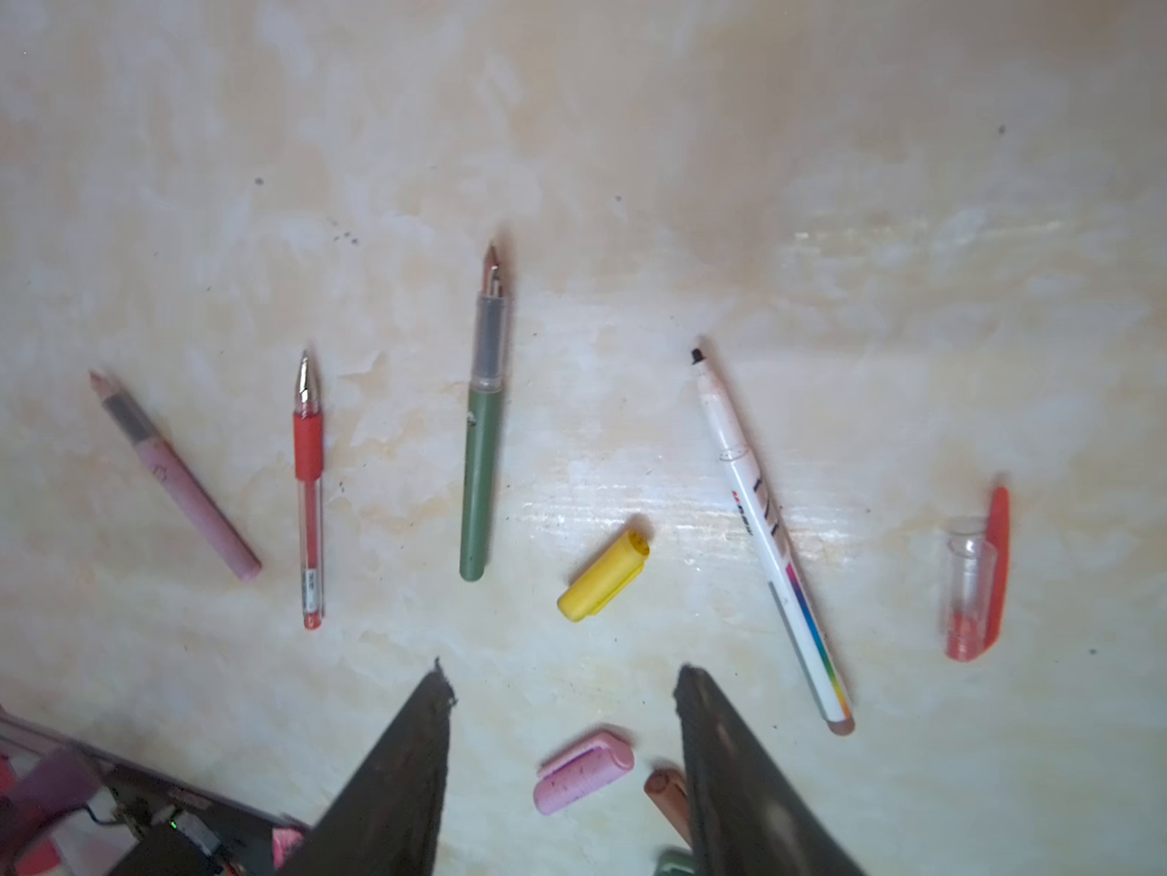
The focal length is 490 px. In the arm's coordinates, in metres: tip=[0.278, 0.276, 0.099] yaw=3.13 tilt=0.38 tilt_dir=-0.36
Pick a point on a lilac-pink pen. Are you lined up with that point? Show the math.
Lilac-pink pen: pixel (173, 473)
Spot straight below the gripper: (644, 488)
Offset right in the image ~ -0.236 m
Offset up in the image ~ -0.029 m (as if seen from straight overhead; perspective puts the point's pixel above the landing spot)
Image right, in the arm's axes = (cos(yaw), sin(yaw)) = (cos(3.13), sin(3.13)) = (-1.000, 0.012)
Image up, in the arm's axes = (-sin(yaw), cos(yaw)) = (-0.012, -1.000)
Move = offset right * image right + offset up * image up = -0.236 * (-1.000, 0.012) + (-0.029) * (-0.012, -1.000) = (0.236, 0.026) m
Goal = tip + move = (0.278, 0.276) + (0.236, 0.026) = (0.514, 0.302) m
Length of the move = sqrt(0.236**2 + 0.026**2) = 0.237 m
Lined up (within 0.02 m)? 0.237 >= 0.02, so no
